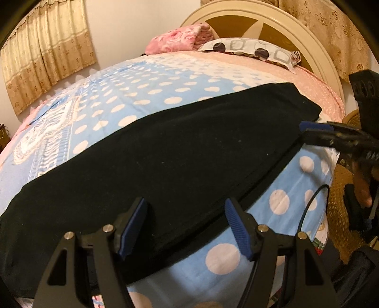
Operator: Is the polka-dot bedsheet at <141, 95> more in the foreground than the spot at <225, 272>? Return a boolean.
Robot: False
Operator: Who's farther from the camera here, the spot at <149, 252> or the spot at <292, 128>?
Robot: The spot at <292, 128>
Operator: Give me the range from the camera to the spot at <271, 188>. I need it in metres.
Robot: 0.143 m
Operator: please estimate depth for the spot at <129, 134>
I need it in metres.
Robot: 0.168 m
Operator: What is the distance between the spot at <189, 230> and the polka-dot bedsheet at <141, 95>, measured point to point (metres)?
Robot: 0.280 m
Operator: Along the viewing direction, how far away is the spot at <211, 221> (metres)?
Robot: 0.112 m
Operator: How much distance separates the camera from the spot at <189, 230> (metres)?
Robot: 0.104 m
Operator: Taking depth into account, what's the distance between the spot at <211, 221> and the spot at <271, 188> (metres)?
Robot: 0.085 m
